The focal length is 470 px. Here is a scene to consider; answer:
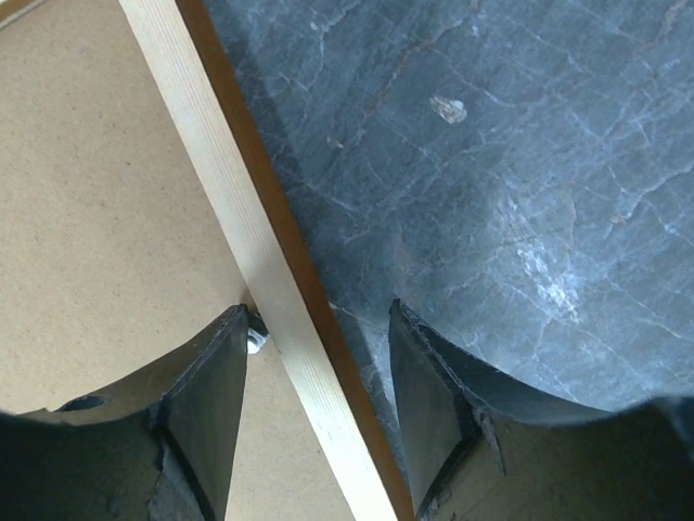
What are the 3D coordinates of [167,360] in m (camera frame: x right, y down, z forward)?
(-0.037, 0.021, 0.095)

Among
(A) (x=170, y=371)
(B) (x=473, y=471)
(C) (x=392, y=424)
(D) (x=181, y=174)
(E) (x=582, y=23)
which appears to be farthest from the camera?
(C) (x=392, y=424)

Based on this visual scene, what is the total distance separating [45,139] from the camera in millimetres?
147

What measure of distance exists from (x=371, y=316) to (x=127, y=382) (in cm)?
8.7

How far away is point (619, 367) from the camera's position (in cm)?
14.9

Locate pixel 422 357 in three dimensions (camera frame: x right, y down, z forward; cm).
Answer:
(1.6, 2.0, 9.9)

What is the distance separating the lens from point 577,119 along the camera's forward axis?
5.11 inches

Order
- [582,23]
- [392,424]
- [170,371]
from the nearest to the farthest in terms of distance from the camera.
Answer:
[170,371] < [582,23] < [392,424]

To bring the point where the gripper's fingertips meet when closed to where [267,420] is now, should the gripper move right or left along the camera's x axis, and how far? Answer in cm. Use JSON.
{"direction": "left", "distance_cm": 2.0}

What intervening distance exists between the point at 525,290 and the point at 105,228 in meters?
0.14

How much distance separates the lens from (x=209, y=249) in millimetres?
152

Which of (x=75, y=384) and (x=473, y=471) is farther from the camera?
(x=75, y=384)

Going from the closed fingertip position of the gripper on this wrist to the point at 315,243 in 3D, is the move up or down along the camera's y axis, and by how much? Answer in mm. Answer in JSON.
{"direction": "up", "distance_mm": 23}

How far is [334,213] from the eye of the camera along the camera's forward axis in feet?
0.48

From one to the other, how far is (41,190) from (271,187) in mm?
81

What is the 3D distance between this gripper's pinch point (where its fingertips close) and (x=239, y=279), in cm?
2.9

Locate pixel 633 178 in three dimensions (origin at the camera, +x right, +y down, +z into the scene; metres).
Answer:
(0.079, -0.023, 0.132)

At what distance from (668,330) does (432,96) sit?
0.324 ft

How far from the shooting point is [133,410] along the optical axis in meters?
0.07

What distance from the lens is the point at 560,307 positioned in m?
0.15

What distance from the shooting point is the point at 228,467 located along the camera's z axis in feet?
0.37

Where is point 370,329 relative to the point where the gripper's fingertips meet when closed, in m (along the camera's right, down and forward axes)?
(0.017, 0.006, 0.009)

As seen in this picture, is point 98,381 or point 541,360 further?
point 98,381

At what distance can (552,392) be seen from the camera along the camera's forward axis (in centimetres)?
15.5

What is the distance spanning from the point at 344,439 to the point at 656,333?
100 millimetres

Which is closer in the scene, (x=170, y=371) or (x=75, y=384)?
(x=170, y=371)

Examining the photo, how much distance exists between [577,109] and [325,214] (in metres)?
0.08
